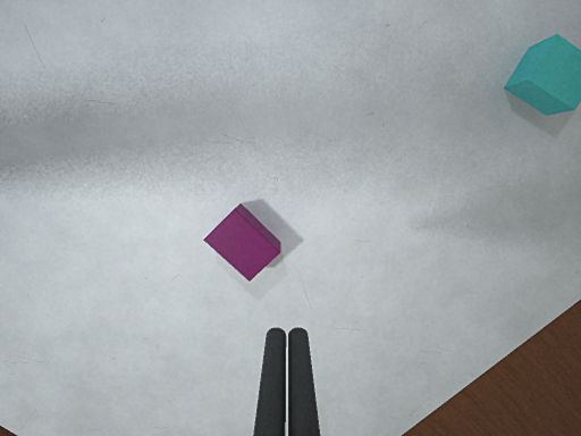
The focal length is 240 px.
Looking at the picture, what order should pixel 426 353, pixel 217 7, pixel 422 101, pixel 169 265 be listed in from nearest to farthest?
1. pixel 217 7
2. pixel 422 101
3. pixel 169 265
4. pixel 426 353

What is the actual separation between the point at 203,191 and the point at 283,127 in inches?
4.25

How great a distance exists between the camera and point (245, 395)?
1.029ft

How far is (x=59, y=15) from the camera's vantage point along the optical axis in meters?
0.218

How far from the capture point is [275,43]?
0.752ft

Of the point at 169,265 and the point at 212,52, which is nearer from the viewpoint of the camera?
the point at 212,52

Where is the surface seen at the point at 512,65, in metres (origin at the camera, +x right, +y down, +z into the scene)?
(0.225, -0.154, 0.241)

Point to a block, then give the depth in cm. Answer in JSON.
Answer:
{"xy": [244, 242], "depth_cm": 23.3}

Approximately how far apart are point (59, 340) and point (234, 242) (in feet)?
0.858

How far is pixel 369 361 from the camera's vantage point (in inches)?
12.18

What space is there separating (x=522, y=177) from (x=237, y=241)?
0.319 meters

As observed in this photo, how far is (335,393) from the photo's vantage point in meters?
0.318

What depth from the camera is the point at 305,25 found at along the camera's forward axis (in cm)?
22.7

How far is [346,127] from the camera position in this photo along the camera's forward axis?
24.8 centimetres

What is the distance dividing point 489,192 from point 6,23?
0.510 meters

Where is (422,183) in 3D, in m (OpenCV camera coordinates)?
(0.146, -0.038, 0.263)

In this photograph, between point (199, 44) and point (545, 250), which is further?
point (545, 250)

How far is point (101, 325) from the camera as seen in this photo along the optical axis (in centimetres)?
28.5
